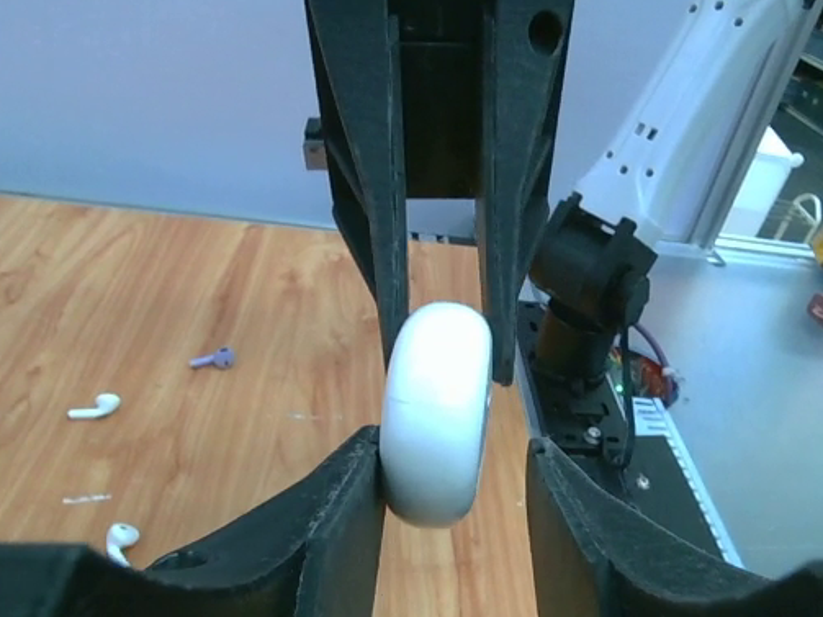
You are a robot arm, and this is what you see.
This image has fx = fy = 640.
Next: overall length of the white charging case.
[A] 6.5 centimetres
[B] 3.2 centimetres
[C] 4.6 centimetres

C

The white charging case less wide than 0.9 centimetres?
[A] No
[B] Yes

A

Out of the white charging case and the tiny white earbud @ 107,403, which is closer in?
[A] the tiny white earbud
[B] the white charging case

B

